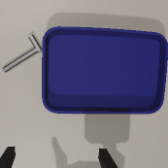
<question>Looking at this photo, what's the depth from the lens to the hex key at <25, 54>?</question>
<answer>27.6 cm</answer>
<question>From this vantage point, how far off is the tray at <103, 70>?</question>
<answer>29.4 cm</answer>
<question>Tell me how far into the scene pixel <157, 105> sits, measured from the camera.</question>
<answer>29.6 cm</answer>
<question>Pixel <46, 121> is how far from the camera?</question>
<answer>30.3 cm</answer>
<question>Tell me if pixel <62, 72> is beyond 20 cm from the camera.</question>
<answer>Yes</answer>
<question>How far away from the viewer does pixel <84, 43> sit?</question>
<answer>28.5 cm</answer>
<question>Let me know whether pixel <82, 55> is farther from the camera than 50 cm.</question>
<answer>No</answer>
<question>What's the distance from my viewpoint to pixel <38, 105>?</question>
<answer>29.7 cm</answer>
